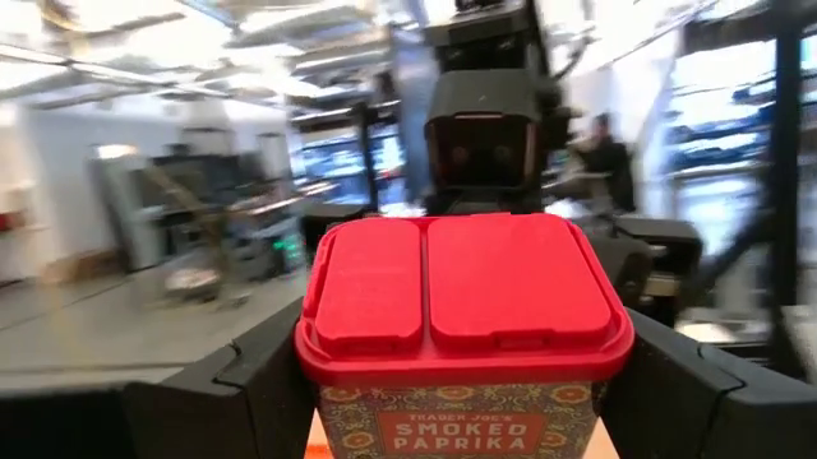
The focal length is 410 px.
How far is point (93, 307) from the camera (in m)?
4.574
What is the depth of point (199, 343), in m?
3.377
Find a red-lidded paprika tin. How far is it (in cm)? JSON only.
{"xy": [464, 333], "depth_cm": 7.6}
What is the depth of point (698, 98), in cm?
372.4
